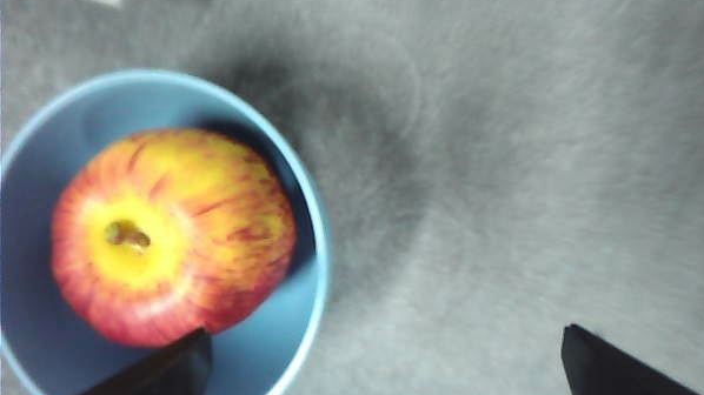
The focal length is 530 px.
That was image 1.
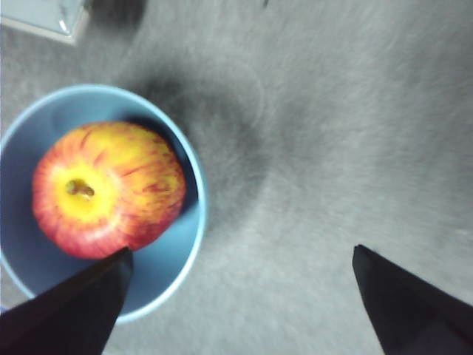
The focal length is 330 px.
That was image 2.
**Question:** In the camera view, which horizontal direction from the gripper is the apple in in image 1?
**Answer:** left

